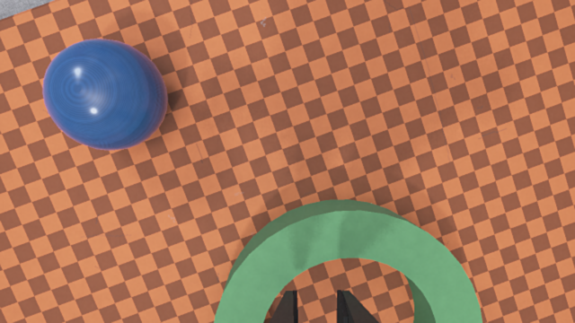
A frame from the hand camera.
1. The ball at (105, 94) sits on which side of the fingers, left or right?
left
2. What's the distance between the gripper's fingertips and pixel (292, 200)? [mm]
about 55 millimetres
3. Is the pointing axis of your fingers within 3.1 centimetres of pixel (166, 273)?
nope
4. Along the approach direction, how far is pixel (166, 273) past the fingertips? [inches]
about 1.6 inches
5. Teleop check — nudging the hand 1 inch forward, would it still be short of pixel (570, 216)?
yep
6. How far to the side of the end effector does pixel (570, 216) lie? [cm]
13.0 centimetres to the right
